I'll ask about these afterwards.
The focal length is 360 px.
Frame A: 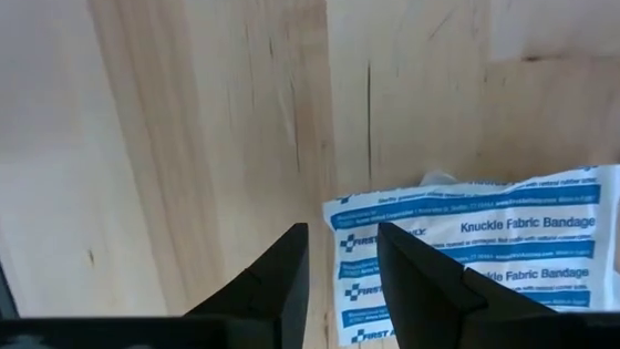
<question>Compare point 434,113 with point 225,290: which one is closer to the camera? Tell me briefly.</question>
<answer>It looks like point 225,290 is nearer.</answer>
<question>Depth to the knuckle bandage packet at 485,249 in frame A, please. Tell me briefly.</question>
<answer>Looks like 0.112 m.</answer>
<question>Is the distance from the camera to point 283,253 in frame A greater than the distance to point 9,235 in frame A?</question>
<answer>no</answer>
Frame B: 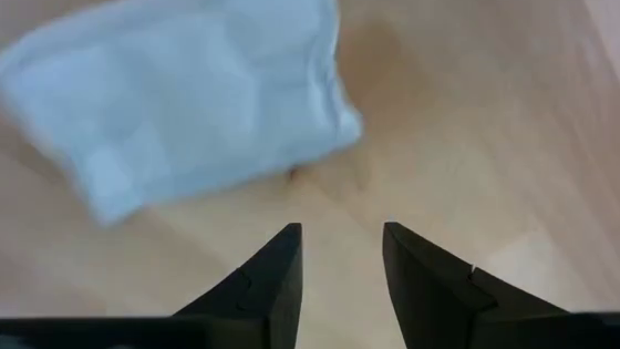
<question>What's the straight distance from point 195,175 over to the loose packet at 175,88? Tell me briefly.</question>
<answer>~0.028 m</answer>
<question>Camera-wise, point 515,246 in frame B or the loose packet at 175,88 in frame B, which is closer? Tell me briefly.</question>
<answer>Looks like the loose packet at 175,88 in frame B.</answer>
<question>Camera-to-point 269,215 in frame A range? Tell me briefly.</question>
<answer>The camera is 0.126 m from point 269,215 in frame A.</answer>
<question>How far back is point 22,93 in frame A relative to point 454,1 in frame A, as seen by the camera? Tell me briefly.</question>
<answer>by 0.027 m</answer>
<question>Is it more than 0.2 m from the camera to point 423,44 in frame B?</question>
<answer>no</answer>
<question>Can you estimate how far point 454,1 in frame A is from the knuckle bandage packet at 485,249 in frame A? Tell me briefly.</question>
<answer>Looks like 0.075 m.</answer>
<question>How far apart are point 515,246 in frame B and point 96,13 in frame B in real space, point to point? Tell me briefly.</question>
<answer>Somewhere around 0.159 m.</answer>
